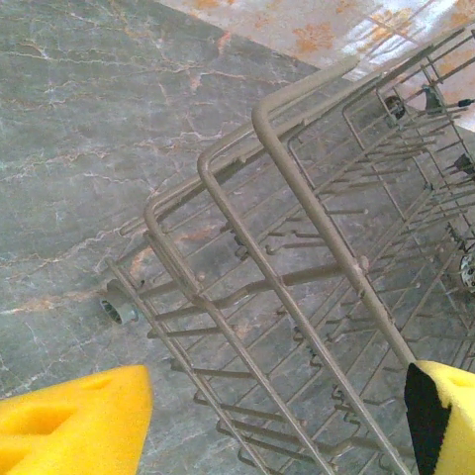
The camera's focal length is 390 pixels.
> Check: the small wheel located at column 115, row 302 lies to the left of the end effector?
yes
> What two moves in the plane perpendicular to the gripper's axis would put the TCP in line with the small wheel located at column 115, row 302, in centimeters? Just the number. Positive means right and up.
-12.0, -9.5
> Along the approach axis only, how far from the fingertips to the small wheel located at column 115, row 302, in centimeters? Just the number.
16.6
